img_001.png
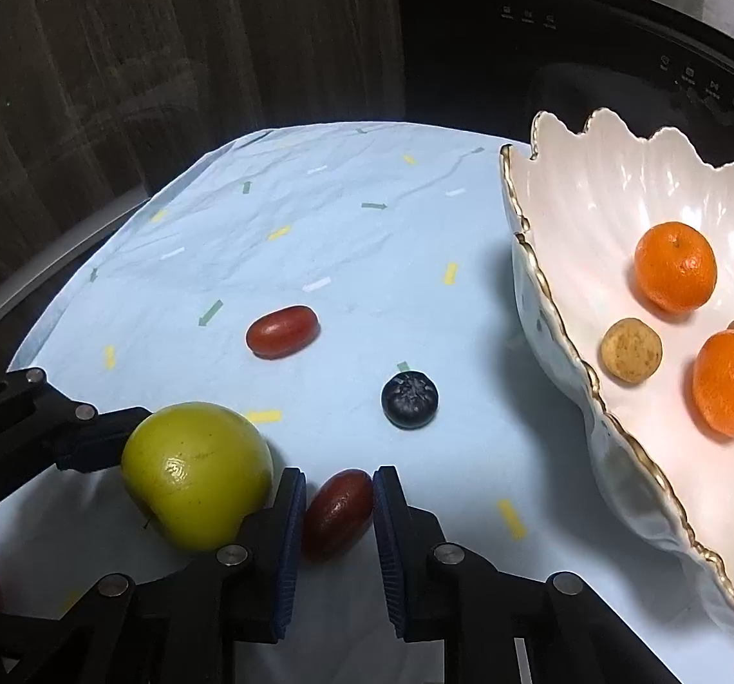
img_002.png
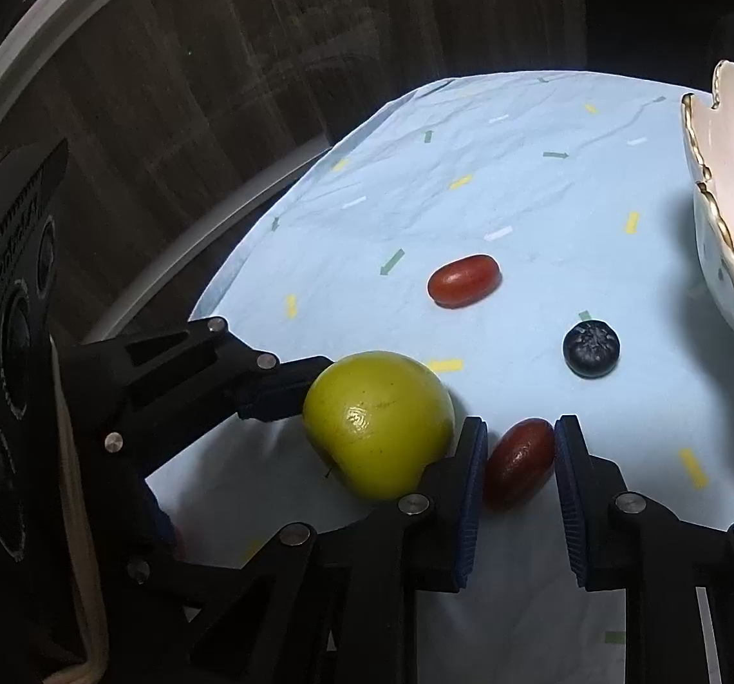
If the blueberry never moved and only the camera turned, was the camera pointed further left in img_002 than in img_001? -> Yes
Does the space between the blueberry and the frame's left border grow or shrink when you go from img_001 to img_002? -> Grow
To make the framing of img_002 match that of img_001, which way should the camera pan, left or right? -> Right
